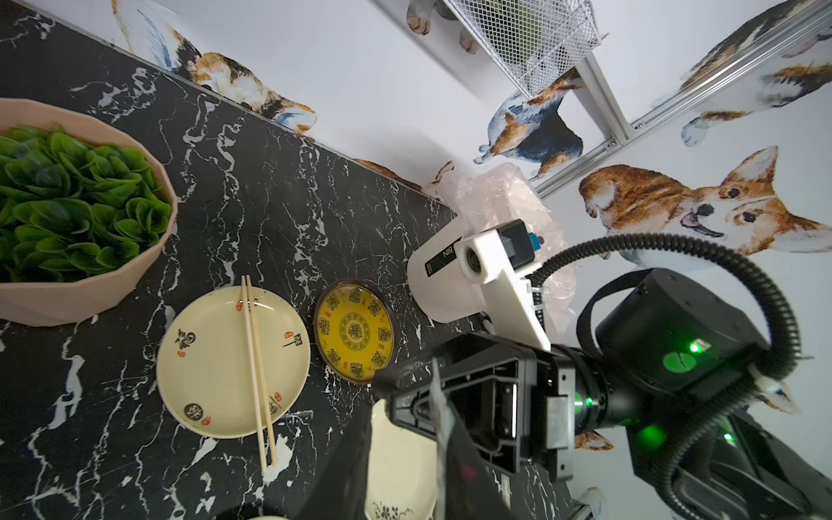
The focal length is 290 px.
Only counting the approach direction, the plant pot at (x=99, y=291) is forward of the fingertip plane by 0.12 metres.
For the fingers to line up with the plant pot at (x=99, y=291), the hand should shift 0.22 metres to the left.
